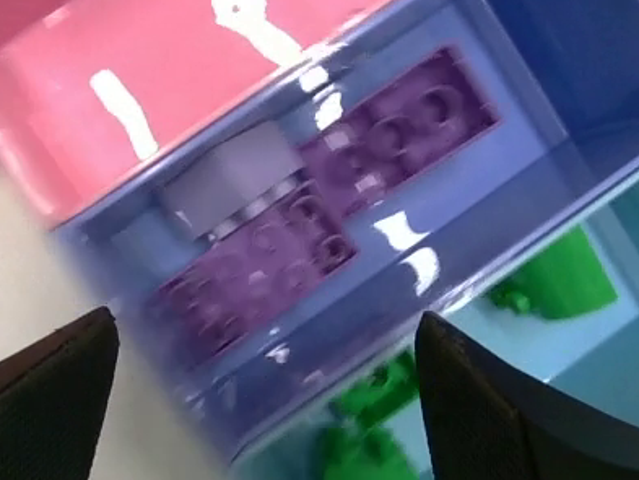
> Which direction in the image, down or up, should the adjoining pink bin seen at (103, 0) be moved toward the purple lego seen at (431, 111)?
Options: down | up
down
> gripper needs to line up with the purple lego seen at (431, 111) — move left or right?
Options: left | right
right
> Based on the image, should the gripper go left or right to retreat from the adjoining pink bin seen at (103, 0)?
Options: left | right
right
